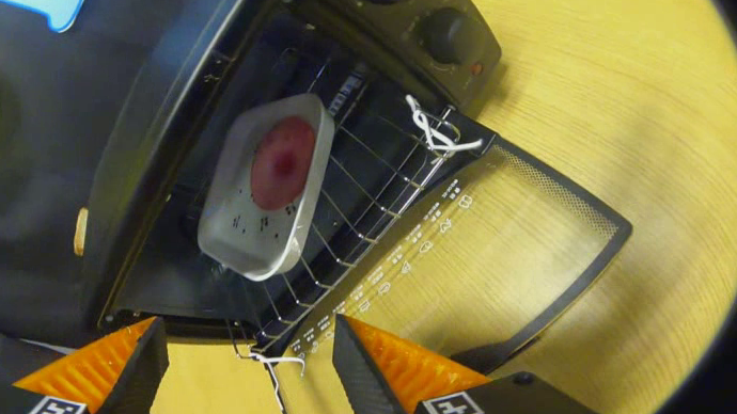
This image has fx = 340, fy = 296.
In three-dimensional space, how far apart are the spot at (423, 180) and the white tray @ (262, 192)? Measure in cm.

13.8

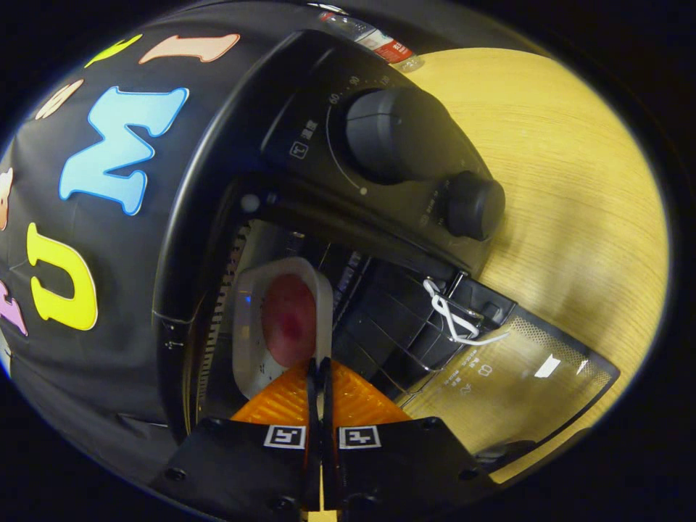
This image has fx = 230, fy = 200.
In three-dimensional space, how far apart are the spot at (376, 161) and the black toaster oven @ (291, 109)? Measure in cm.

3.1

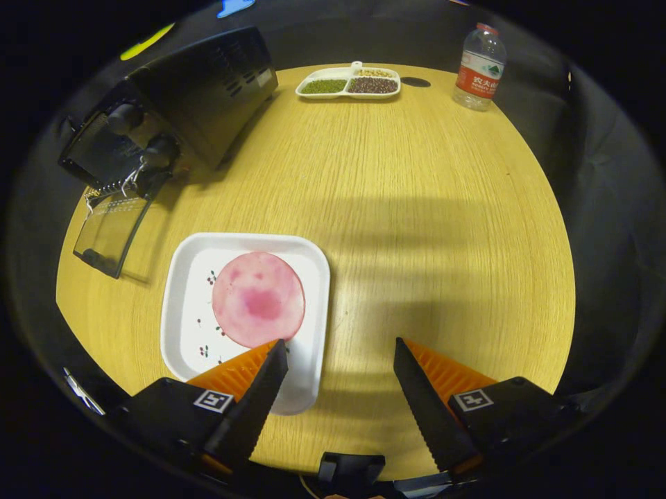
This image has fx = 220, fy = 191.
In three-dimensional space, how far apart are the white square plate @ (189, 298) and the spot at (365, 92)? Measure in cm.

36.2

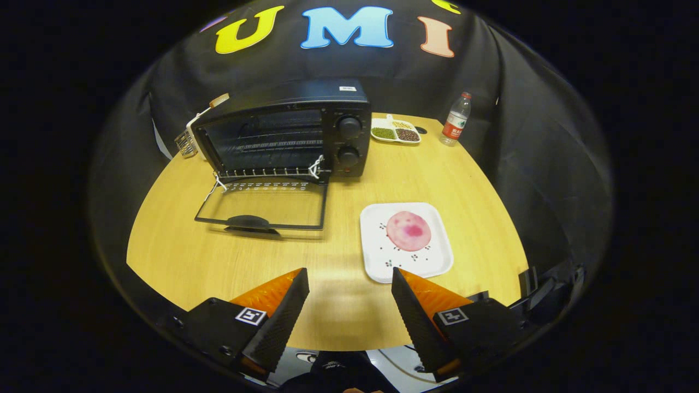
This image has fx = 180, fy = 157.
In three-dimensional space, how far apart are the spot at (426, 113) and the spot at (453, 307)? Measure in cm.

82.9

